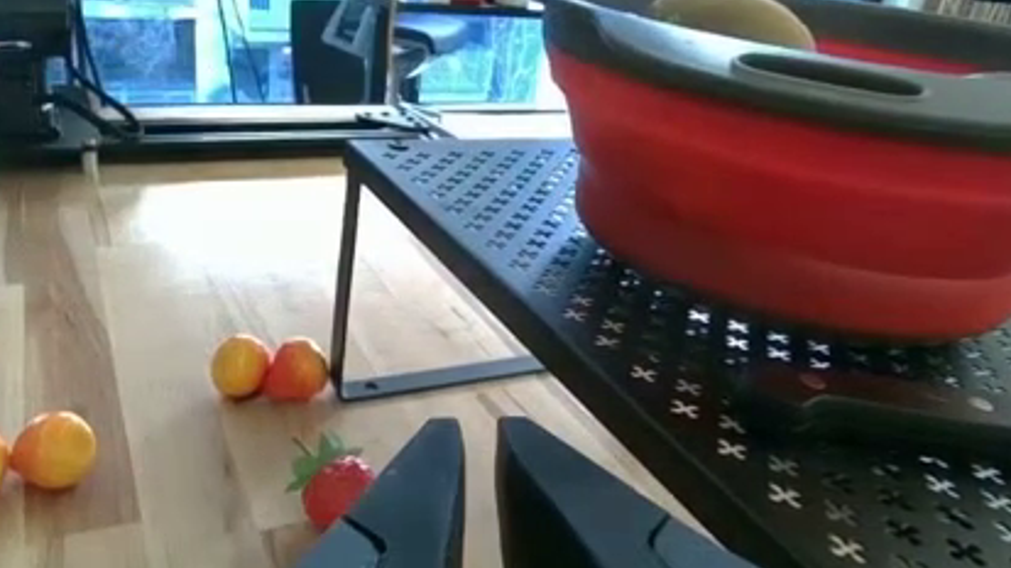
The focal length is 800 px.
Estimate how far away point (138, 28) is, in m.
3.379
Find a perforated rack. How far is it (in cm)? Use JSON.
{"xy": [897, 527], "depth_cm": 15.5}
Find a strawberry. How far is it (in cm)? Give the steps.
Location: (331, 481)
Edges: (302, 490), (358, 450)
Size in pixels = √((358 − 302)² + (490 − 450)²) = 69 px
True size ≈ 2.8 cm
Distance = focal length × true size ÷ size in pixels = 800 × 2.8 ÷ 69 = 32.5 cm
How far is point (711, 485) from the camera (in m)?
0.164
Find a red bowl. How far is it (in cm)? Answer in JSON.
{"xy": [865, 226], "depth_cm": 18.5}
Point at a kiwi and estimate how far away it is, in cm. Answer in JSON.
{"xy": [718, 11], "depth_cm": 26.5}
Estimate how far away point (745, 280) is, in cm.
21.5
